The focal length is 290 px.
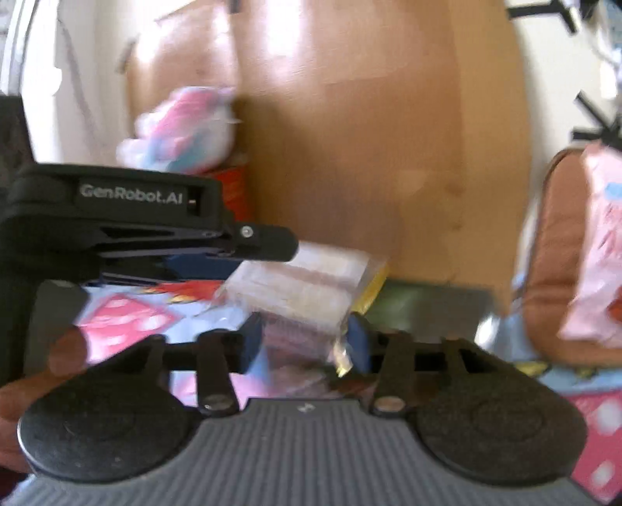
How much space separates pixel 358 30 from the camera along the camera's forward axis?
0.283 meters

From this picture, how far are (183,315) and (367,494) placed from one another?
42.1 cm

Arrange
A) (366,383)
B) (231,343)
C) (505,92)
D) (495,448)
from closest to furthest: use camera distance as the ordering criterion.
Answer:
(495,448) → (231,343) → (366,383) → (505,92)

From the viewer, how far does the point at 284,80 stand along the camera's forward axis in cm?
36.0

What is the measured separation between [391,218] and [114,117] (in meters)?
0.685

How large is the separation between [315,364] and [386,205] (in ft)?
0.802

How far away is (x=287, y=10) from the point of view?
30.6cm

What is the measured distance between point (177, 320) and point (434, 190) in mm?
394

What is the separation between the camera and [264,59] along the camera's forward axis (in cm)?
35.6

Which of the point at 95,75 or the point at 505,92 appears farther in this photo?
the point at 95,75

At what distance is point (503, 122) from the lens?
25.3 cm

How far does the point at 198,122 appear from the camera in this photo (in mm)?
338

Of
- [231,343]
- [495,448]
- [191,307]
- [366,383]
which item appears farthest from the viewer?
[191,307]

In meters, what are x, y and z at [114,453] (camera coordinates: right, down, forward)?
(-0.035, 0.037, 0.035)

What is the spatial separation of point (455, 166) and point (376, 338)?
0.969 ft

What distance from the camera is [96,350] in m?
0.318

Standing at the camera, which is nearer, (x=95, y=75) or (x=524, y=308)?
(x=524, y=308)

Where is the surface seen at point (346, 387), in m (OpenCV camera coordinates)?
(0.030, 0.100, 0.198)

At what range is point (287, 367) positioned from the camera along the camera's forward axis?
0.220m

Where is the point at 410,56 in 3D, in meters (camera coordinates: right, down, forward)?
(0.125, -0.231, 0.271)

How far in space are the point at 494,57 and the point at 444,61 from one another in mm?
65

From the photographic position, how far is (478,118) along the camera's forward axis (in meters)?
0.266

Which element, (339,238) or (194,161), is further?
(339,238)
